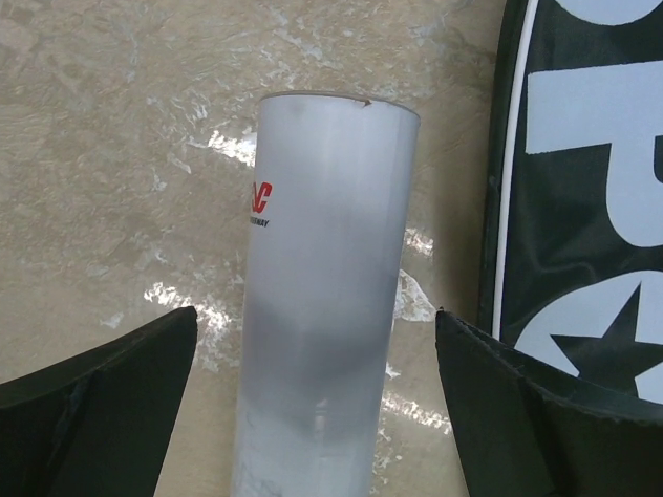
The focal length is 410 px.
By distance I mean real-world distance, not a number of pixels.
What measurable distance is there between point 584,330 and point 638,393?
0.050 m

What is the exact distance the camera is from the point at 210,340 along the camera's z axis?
0.214 m

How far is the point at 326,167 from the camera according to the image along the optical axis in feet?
0.474

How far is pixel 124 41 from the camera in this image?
0.645ft

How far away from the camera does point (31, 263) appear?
0.209 metres

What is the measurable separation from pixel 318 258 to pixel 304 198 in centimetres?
2.2

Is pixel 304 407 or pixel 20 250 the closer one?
pixel 304 407

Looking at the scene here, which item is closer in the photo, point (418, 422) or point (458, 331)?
point (458, 331)

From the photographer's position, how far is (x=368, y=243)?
0.154 meters

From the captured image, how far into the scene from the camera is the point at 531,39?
0.141 meters

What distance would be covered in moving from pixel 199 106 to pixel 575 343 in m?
0.209

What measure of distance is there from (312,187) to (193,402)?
0.144m

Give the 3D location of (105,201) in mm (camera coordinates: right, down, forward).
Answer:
(-113, -23, 205)

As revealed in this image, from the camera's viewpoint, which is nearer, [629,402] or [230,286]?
[629,402]

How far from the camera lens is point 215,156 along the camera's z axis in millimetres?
203

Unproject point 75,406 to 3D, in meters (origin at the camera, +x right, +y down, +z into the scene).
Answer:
(-0.049, 0.030, 0.078)

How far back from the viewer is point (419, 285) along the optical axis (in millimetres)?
212

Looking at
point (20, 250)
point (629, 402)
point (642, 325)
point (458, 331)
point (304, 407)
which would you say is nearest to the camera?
point (629, 402)

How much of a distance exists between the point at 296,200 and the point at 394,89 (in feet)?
0.302

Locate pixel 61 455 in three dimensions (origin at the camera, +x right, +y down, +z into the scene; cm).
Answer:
(-5.0, 3.8, 7.5)

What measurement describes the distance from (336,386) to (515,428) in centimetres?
8.3

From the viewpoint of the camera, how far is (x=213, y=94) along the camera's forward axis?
20.0 cm

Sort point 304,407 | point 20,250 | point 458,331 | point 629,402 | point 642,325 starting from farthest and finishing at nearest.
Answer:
point 20,250
point 642,325
point 304,407
point 458,331
point 629,402
